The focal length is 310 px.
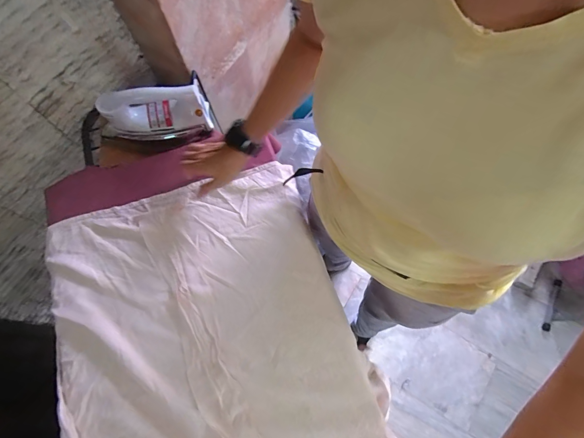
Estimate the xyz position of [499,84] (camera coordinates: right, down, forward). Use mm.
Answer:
(120, -78, 189)

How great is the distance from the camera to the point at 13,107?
561mm

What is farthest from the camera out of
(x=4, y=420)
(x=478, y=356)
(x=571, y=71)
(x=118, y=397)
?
(x=478, y=356)

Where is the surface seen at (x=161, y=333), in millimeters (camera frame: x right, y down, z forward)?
(-222, 194, 521)

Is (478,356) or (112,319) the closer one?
(112,319)

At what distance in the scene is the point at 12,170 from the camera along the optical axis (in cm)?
61.3

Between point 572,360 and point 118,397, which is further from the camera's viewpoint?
point 118,397

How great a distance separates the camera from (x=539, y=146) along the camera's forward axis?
0.193 metres

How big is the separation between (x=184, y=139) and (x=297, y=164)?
497 millimetres

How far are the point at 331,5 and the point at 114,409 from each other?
0.601 m

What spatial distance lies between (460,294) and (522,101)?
0.343 metres

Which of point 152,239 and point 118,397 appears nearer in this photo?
point 118,397

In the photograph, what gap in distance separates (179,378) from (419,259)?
41.2cm

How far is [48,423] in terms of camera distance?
0.609 metres

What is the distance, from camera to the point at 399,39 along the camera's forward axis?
20.6 centimetres

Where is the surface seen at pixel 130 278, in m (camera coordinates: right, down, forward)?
(-0.292, 0.108, 0.550)

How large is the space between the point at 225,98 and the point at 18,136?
47.6 centimetres

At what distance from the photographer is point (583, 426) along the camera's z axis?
296 millimetres

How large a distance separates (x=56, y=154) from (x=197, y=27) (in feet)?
1.387

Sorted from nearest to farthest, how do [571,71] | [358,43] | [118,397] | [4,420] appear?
[571,71] < [358,43] < [118,397] < [4,420]

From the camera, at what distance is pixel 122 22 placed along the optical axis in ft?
2.172

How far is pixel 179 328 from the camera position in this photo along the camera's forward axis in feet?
1.724

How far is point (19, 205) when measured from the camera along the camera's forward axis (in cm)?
66.6
